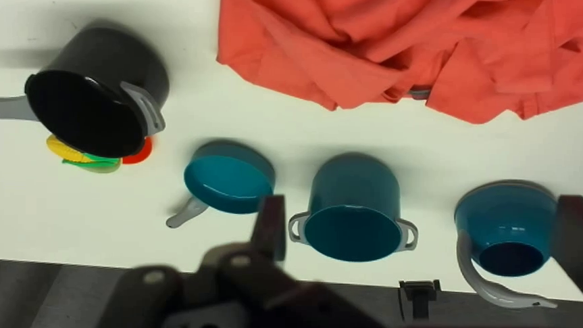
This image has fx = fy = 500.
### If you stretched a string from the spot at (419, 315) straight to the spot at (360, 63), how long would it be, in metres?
~0.524 metres

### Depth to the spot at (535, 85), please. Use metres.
Somewhere near 0.442 metres.

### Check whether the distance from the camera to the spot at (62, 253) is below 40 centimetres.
No.

